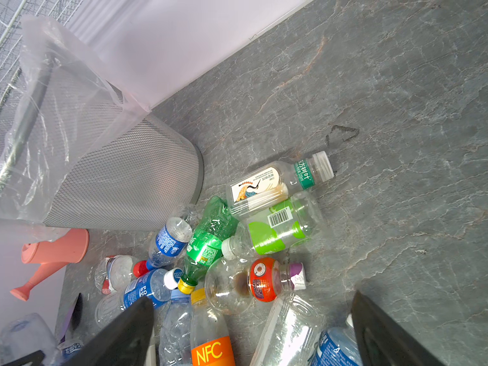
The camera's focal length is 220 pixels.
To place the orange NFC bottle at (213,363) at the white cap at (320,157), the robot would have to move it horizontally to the right in the image.
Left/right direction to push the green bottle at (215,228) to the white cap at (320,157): right.
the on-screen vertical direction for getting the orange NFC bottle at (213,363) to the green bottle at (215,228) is up
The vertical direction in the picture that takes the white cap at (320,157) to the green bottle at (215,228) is down.
